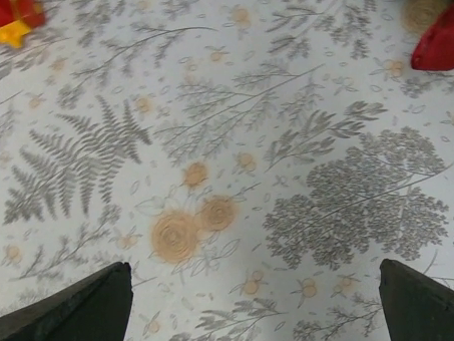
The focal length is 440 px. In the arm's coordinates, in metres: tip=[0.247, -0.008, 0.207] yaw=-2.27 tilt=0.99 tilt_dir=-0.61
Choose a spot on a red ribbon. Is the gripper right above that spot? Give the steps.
Red ribbon: pixel (446, 42)
Spot straight below the gripper: (295, 267)
Gap right in the image ≈ 0.108 m
Gap up in the image ≈ 0.150 m
Image right, in the arm's axes = (cos(yaw), sin(yaw)) = (cos(-2.27), sin(-2.27)) = (-0.644, -0.765)
Image up, in the arm's axes = (-sin(yaw), cos(yaw)) = (0.765, -0.644)
Move = gap right × image right + gap up × image up = 0.108 × (-0.644, -0.765) + 0.150 × (0.765, -0.644) = (0.045, -0.179) m
New position = tip + move = (0.247, -0.008) + (0.045, -0.179) = (0.292, -0.187) m
Distance to move = √(0.045² + (-0.179)²) = 0.185 m
Lined up (within 0.02 m)? 0.185 ≥ 0.02, so no
